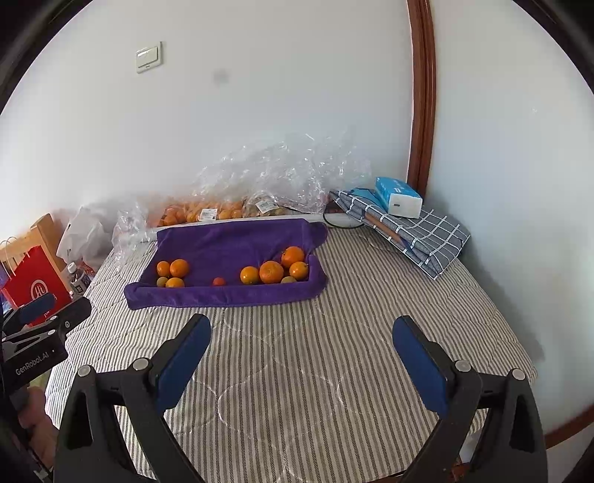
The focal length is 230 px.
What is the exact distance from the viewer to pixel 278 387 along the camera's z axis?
0.251 m

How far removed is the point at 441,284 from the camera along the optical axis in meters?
0.381

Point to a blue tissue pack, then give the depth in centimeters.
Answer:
(398, 197), 49.1 centimeters

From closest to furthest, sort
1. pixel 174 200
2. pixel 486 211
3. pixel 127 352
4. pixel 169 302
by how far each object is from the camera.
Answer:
1. pixel 127 352
2. pixel 169 302
3. pixel 486 211
4. pixel 174 200

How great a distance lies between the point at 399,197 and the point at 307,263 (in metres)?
0.280

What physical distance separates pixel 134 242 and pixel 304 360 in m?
0.469

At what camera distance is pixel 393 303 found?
1.171 ft

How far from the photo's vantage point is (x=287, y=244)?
1.565 ft

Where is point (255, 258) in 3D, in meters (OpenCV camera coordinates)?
(-0.089, 0.010, 0.446)

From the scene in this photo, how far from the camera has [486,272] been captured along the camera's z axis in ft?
1.421

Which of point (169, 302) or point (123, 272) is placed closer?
point (169, 302)

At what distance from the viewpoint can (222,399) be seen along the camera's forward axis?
234 mm

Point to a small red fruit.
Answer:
(219, 281)

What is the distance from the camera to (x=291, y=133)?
575 millimetres

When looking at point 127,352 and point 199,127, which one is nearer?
point 127,352

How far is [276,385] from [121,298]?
369 mm

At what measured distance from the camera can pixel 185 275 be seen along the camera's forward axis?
0.410 metres

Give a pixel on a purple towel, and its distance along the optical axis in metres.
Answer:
[229,241], 0.493 metres

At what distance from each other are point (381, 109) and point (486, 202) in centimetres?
39.9

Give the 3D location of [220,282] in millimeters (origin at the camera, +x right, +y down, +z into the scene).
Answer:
(-141, 52, 383)
